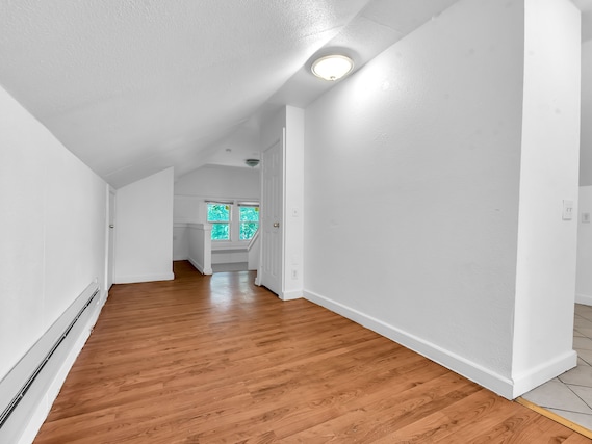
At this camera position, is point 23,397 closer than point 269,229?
Yes

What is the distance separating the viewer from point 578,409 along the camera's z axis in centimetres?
138

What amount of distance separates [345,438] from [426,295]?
44.7 inches

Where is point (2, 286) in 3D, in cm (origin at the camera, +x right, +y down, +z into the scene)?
(-102, 22, 89)

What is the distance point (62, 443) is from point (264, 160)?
349 cm

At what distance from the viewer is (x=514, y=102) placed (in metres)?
1.49

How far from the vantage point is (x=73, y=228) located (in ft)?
5.77

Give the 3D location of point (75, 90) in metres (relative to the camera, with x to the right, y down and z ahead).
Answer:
(-0.84, -0.50, 0.98)

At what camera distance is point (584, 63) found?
86.2 inches

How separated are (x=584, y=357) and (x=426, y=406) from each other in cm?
146

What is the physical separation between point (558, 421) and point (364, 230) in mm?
1626

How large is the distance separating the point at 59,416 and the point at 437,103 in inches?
112

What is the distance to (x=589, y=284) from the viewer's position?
10.5 ft

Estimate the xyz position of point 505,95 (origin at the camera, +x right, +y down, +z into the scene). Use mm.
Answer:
(1189, -725, 1531)

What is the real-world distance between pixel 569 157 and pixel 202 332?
2964mm

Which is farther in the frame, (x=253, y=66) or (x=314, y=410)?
(x=253, y=66)

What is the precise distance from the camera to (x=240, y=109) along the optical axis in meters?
2.67

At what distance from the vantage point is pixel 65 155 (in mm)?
1585

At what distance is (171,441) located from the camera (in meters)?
1.12

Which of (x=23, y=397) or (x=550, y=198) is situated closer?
(x=23, y=397)

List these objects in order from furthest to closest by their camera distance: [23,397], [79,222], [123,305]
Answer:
1. [123,305]
2. [79,222]
3. [23,397]

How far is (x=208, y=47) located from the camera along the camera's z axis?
115cm

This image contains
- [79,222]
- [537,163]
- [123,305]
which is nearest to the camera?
[537,163]
